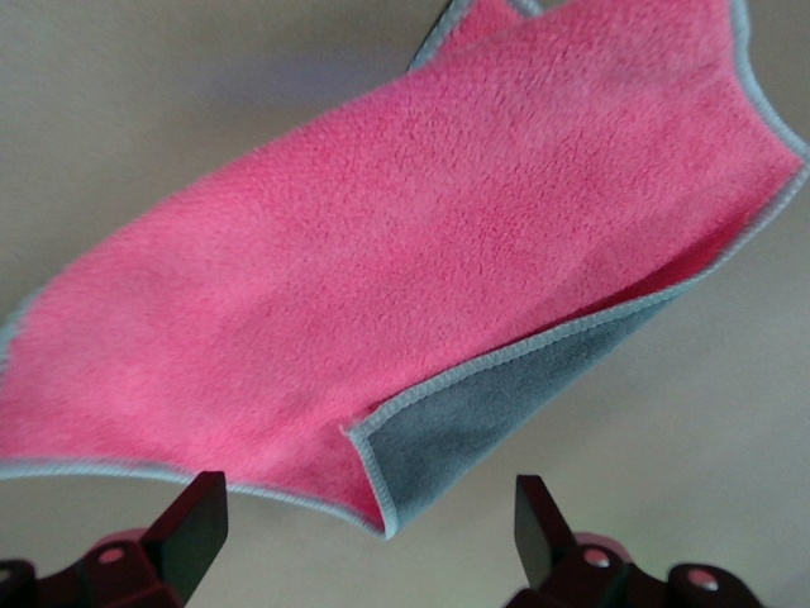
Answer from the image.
Prompt: Vertically, in the tool's frame, how far is it from the tool tip's line to the towel at <327, 326> in mm? A rough figure will do.
Response: Up: 51 mm

Prompt: left or right of the gripper, the towel at <327, 326>?
Response: Left

